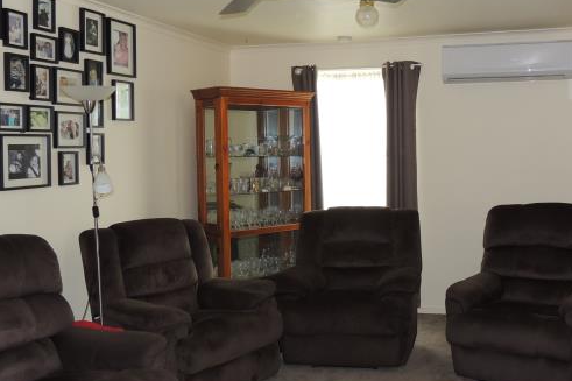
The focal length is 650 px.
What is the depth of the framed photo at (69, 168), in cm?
393.3
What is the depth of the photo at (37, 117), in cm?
355.1
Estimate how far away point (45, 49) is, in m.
3.730
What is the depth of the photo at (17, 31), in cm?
338.4
